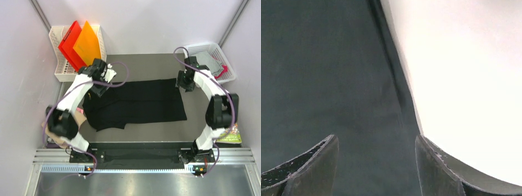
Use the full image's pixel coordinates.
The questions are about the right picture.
Prompt: Compute the distance along the gripper's forward axis from the finger tips to the black t-shirt at (299, 69).
Response: 9.4cm from the fingertips.

Prompt: In image terms, is the black t-shirt at (299, 69) left of the end effector?
Response: Yes

